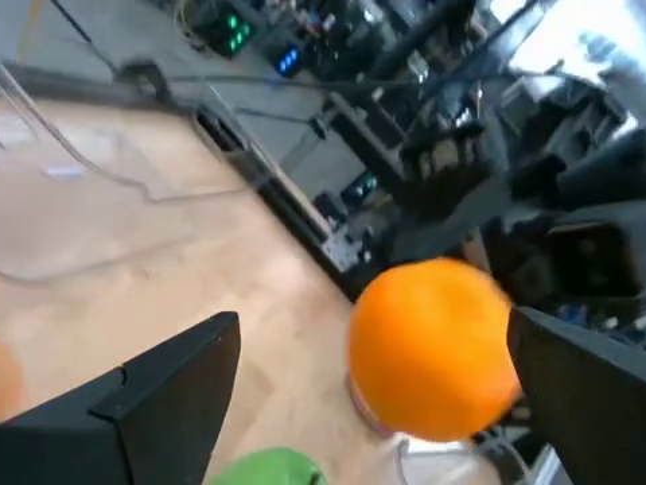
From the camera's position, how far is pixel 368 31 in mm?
4760

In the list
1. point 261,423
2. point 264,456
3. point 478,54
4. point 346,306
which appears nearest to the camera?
point 264,456

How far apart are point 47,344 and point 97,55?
2.507m

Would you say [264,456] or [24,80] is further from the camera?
[24,80]

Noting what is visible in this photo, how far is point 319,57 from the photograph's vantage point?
484.5cm

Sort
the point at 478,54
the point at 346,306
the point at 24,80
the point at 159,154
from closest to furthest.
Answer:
1. the point at 24,80
2. the point at 159,154
3. the point at 346,306
4. the point at 478,54

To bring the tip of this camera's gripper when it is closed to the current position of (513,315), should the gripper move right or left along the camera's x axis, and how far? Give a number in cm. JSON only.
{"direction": "right", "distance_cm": 3.3}

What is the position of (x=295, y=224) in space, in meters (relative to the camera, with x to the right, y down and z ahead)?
(-0.041, -0.027, 0.653)

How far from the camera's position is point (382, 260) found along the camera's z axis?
2.246 ft

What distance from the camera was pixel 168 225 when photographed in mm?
433

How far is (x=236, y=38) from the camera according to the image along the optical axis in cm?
398.7

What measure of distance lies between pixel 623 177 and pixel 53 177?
0.414 m

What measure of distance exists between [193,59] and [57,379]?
3.642 meters

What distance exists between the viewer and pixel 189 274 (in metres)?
0.406

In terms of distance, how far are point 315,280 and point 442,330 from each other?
0.448 m

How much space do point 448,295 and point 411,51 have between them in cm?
100.5

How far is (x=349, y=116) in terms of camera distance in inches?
41.42

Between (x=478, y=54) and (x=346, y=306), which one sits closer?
(x=346, y=306)

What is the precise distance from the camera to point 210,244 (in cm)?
46.8

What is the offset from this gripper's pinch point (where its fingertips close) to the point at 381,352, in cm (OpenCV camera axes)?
(1.0, 2.2, 6.0)

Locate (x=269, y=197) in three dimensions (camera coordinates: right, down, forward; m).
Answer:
(-0.079, -0.067, 0.657)

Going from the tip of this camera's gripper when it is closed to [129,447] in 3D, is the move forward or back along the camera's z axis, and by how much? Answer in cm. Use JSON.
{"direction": "back", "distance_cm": 4.7}

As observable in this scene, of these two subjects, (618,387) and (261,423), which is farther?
(261,423)

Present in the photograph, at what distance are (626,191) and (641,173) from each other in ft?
0.043

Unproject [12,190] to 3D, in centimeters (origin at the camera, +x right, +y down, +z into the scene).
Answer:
(-22.3, -3.7, 31.6)

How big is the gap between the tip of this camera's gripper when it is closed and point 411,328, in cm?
6.2

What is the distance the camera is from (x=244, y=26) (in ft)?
12.874
